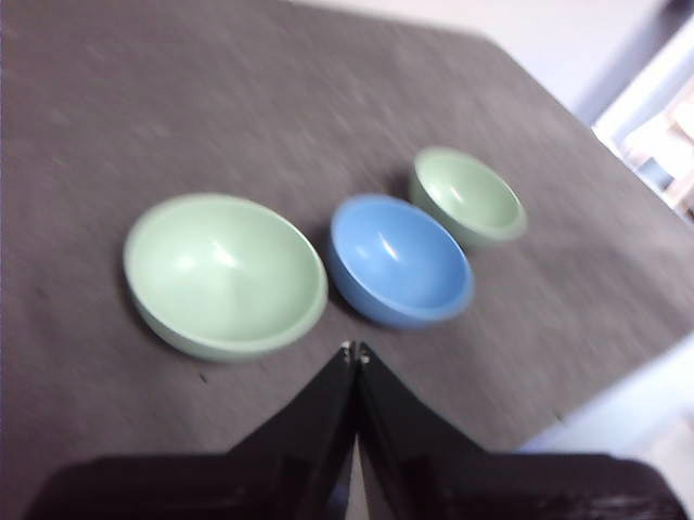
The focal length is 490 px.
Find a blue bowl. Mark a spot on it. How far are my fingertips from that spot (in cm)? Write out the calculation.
Where the fingertips would meet: at (354, 359), depth ≈ 13.3 cm
Blue bowl: at (399, 260), depth ≈ 49.6 cm
Ahead = object depth − fingertip depth = 49.6 − 13.3 = 36.3 cm
Right of the fingertips ≈ 4.5 cm
Down from the fingertips ≈ -2.7 cm
Straight-line distance = √(ahead² + right² + down²) = √(36.3² + 4.5² + (-2.7)²) = 36.7 cm
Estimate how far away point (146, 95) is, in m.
0.51
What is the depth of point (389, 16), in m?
0.98
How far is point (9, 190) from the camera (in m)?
0.38
